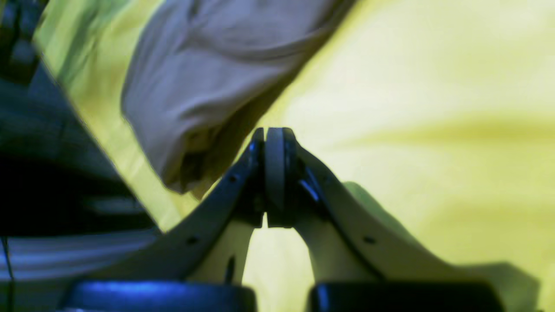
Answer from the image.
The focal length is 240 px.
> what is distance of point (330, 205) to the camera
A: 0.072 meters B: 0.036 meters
A
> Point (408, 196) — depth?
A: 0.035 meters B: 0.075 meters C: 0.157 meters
C
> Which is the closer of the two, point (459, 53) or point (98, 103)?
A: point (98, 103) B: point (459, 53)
B
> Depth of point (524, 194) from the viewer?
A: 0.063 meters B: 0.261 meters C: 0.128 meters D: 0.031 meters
C
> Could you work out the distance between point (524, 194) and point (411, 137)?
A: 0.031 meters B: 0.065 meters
B
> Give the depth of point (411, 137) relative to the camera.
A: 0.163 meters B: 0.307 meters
A
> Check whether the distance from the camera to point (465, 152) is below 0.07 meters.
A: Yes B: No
B
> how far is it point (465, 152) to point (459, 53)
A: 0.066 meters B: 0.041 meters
A
